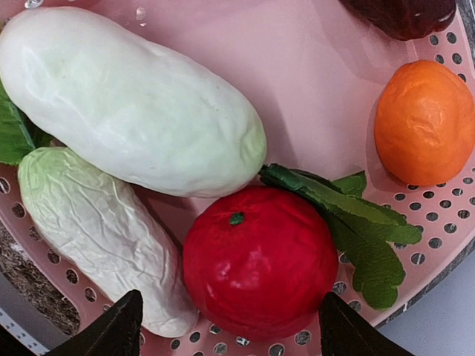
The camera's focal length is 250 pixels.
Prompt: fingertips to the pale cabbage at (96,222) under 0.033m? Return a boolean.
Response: false

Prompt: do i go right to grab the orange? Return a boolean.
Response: true

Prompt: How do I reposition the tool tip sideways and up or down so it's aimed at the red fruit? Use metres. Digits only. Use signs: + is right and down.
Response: 0.011, -0.021

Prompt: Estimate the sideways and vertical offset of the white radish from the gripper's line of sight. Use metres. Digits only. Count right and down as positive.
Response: -0.032, -0.076

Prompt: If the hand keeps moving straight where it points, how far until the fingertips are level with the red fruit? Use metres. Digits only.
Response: 0.007

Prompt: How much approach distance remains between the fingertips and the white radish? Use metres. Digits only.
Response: 0.018

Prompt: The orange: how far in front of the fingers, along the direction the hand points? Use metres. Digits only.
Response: 0.049

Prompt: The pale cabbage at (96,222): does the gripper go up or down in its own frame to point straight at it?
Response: up

